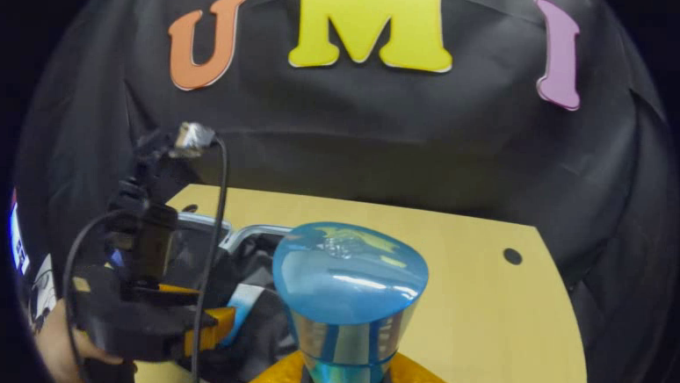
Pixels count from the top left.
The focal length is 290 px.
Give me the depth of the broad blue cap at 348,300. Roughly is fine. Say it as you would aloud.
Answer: Sixty-two millimetres
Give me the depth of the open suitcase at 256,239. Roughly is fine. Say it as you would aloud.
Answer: Five hundred twenty-nine millimetres
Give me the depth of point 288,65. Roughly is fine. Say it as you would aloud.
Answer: Six hundred fifty-seven millimetres
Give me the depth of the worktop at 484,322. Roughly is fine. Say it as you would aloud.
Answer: Three hundred ninety-nine millimetres
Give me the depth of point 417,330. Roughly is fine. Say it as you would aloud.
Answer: Three hundred ninety-six millimetres
